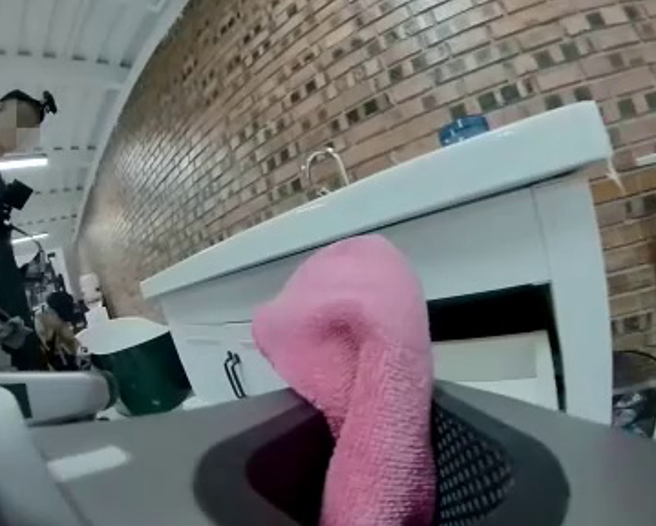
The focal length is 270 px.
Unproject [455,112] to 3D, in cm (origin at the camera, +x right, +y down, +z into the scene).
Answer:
(32.2, -39.8, 60.3)

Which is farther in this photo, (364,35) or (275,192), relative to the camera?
(275,192)

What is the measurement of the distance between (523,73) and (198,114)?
58.29 inches

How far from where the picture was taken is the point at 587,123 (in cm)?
13.3

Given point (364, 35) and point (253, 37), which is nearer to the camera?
point (364, 35)

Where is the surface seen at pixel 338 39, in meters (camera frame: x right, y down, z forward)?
(0.004, -0.738, 0.756)

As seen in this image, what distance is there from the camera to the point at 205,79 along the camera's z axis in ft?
4.085

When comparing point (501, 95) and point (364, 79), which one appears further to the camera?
point (364, 79)

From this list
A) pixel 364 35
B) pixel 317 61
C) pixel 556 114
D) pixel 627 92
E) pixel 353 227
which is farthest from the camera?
pixel 317 61

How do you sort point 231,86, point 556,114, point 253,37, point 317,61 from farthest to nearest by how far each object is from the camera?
point 231,86 → point 253,37 → point 317,61 → point 556,114

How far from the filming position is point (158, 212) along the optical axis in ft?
6.128

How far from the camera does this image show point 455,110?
60.2 centimetres

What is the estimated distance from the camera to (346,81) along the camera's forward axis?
77.7 cm

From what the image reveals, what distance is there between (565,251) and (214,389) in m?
0.816

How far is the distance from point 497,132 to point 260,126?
1066 mm

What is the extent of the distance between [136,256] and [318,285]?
2.941 metres

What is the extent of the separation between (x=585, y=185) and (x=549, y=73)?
0.558 meters

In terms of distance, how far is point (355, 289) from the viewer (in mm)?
96

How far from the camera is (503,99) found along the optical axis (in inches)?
20.48

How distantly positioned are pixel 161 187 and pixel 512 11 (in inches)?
80.88

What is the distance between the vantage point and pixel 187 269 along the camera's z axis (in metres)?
0.535

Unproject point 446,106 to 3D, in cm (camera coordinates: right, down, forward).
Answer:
(30.1, -41.8, 61.4)

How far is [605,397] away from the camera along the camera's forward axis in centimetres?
17.8
